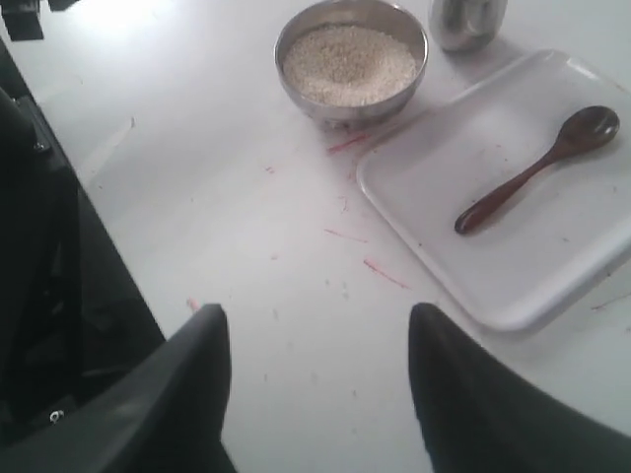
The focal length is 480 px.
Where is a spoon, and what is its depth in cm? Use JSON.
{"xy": [532, 171], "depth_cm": 44.1}
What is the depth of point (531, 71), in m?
0.512
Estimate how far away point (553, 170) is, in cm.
45.0
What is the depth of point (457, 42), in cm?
50.5
